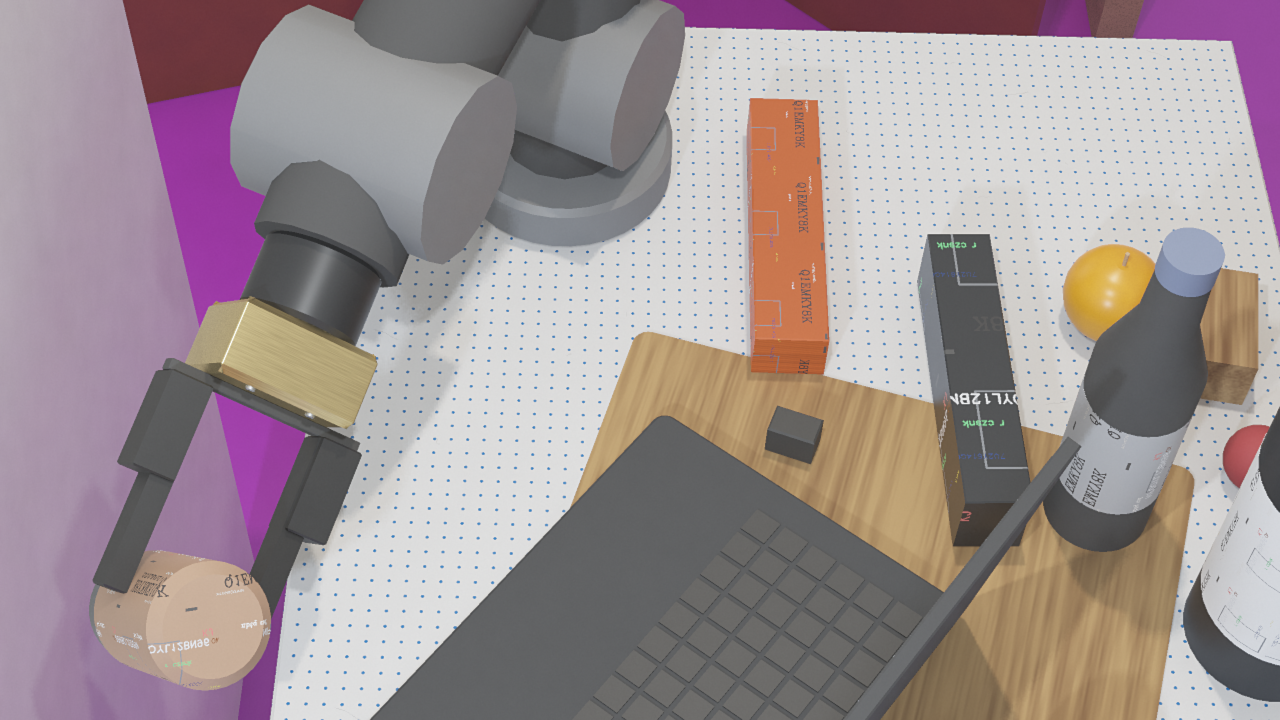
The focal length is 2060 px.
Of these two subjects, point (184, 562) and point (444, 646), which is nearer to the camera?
point (184, 562)

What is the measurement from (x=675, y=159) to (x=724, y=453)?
24.0cm

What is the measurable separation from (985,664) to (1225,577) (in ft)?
0.45

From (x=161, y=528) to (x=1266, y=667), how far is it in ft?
2.78

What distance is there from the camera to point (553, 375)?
1231mm

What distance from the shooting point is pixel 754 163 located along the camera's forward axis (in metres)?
1.29

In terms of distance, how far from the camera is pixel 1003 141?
135.4cm

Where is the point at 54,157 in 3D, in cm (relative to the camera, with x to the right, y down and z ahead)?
(-35.2, -12.2, 124.1)

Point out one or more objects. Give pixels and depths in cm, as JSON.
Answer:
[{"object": "block", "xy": [793, 434], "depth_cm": 118.1}, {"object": "bottle", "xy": [1137, 401], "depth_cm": 105.4}]

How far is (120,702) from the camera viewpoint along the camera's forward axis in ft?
4.75

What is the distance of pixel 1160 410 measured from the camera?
41.54 inches

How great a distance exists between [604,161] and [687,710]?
337 mm

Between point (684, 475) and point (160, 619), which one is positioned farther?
point (684, 475)

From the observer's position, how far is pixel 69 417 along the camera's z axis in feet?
4.23

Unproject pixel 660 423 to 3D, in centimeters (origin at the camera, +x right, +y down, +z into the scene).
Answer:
(1.2, 3.7, 119.5)

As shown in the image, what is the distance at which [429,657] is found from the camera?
1102 millimetres

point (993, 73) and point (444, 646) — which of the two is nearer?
point (444, 646)

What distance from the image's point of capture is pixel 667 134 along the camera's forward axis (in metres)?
1.30
